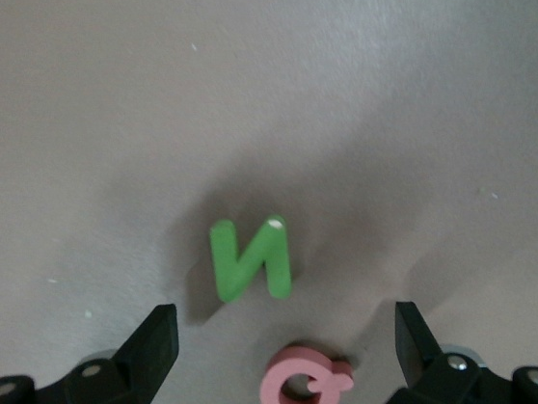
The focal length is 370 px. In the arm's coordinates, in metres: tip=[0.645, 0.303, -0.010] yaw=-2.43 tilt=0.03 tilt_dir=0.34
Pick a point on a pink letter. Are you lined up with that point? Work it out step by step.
Pink letter: at (331, 379)
Spot straight below the gripper: (286, 309)
Offset right in the picture ≈ 0.019 m
Offset up in the picture ≈ -0.023 m
Picture right, in the arm's axes = (cos(yaw), sin(yaw)) = (cos(-2.43), sin(-2.43)) = (-0.757, -0.653)
Picture up, in the arm's axes = (-sin(yaw), cos(yaw)) = (0.653, -0.757)
Move = offset right × picture right + offset up × picture up = 0.019 × (-0.757, -0.653) + (-0.023) × (0.653, -0.757) = (-0.029, 0.005) m
Goal = tip + move = (0.645, 0.303) + (-0.029, 0.005) = (0.616, 0.308) m
Distance to move = √((-0.029)² + 0.005²) = 0.029 m
Lined up (within 0.02 m)? 0.029 ≥ 0.02, so no
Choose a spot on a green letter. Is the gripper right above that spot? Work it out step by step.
Green letter: at (234, 269)
Spot straight below the gripper: (286, 309)
Offset right in the picture ≈ -0.019 m
Offset up in the picture ≈ 0.024 m
Picture right, in the arm's axes = (cos(yaw), sin(yaw)) = (cos(-2.43), sin(-2.43)) = (-0.757, -0.653)
Picture up, in the arm's axes = (-sin(yaw), cos(yaw)) = (0.653, -0.757)
Move = offset right × picture right + offset up × picture up = -0.019 × (-0.757, -0.653) + 0.024 × (0.653, -0.757) = (0.030, -0.006) m
Goal = tip + move = (0.645, 0.303) + (0.030, -0.006) = (0.675, 0.297) m
Distance to move = √(0.030² + (-0.006)²) = 0.031 m
Lined up (within 0.02 m)? 0.031 ≥ 0.02, so no
